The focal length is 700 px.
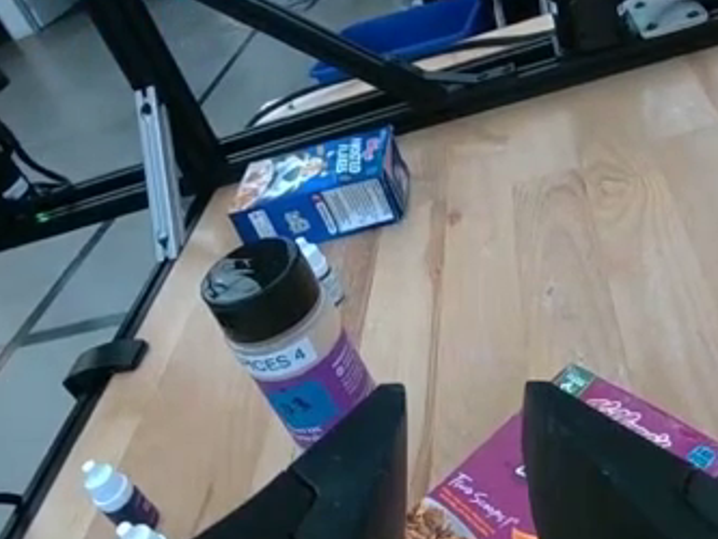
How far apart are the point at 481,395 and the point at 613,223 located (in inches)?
5.54

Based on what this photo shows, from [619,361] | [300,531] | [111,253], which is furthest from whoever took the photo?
[111,253]

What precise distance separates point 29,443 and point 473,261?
1.793 metres

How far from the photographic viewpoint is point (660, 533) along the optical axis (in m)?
0.060

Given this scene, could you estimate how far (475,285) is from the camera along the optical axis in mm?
404

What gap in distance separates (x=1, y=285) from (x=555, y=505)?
3062 millimetres

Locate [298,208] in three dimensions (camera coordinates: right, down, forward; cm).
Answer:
(-4.2, -4.3, 49.8)

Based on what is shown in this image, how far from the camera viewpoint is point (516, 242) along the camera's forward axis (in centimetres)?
42.1

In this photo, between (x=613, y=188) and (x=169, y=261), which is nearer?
(x=613, y=188)

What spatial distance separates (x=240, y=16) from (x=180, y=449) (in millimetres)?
354

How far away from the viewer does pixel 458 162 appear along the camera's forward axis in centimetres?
52.8

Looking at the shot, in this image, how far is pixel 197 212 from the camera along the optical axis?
2.101 feet

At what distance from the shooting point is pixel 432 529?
0.237m

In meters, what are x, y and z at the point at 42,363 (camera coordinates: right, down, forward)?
(-0.975, 0.291, 2.185)

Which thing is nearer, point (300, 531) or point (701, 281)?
point (300, 531)

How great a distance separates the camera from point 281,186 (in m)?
0.508

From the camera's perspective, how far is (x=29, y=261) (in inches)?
113.76

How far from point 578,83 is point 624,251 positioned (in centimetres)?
22.7

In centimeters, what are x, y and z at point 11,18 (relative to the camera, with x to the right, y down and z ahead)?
(-244.3, -177.2, 506.0)

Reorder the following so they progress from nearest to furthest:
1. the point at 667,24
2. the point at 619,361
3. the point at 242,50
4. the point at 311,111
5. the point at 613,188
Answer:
the point at 619,361 < the point at 613,188 < the point at 667,24 < the point at 311,111 < the point at 242,50

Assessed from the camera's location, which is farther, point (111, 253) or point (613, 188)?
point (111, 253)

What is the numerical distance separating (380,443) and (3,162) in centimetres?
74.1

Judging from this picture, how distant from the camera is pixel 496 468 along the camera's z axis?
0.245 m
